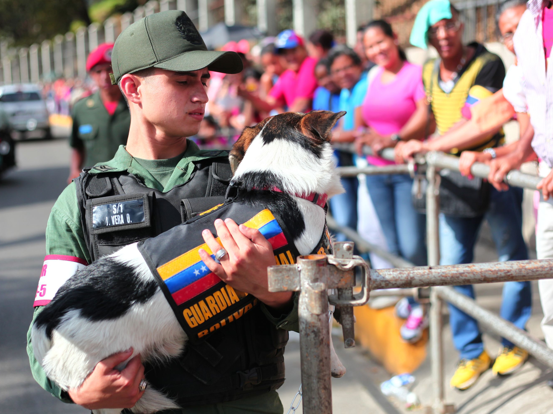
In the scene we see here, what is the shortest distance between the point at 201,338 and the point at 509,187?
8.38 ft

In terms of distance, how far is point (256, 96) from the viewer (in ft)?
20.3

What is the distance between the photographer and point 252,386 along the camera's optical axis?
5.06 feet

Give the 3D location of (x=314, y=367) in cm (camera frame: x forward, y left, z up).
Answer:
(124, -8, -35)

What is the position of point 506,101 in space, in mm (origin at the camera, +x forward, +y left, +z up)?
(3123, -1283, 592)

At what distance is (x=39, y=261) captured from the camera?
22.6ft

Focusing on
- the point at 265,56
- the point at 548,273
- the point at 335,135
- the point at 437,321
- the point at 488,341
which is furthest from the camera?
the point at 265,56

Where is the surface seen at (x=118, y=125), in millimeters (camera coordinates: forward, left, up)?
(4846, 1354, 701)

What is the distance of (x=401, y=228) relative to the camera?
164 inches

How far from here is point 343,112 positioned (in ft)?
5.53

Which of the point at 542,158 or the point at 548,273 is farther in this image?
the point at 542,158

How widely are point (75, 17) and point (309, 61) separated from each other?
50.1m

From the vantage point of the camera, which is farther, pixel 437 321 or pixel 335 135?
pixel 335 135

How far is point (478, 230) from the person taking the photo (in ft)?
11.8

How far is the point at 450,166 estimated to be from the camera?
2.88m

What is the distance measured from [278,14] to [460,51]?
519 inches

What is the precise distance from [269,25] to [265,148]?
1480 centimetres

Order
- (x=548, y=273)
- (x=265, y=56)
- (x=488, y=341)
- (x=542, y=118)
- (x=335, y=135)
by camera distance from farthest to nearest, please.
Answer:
1. (x=265, y=56)
2. (x=335, y=135)
3. (x=488, y=341)
4. (x=542, y=118)
5. (x=548, y=273)

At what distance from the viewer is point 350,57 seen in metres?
5.00

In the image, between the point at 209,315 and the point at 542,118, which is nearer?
the point at 209,315

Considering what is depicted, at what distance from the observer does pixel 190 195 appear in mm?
1655

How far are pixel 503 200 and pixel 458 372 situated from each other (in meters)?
1.08

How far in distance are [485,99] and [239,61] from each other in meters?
1.90
